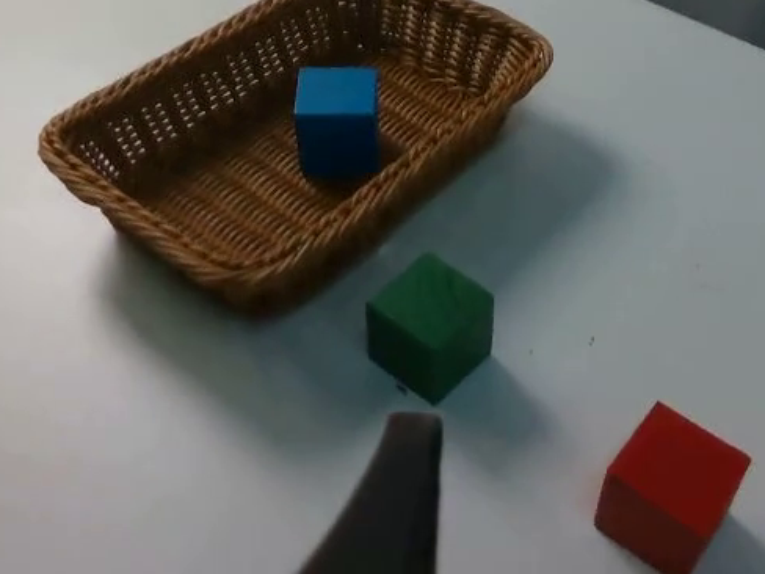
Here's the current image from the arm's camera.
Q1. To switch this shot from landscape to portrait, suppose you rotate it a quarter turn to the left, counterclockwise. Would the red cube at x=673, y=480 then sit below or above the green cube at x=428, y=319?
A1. above

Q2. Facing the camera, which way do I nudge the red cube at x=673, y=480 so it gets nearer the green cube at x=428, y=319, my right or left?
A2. right

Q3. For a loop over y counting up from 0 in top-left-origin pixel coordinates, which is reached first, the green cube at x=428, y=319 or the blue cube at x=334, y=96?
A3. the blue cube

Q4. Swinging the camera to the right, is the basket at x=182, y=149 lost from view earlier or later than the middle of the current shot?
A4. earlier

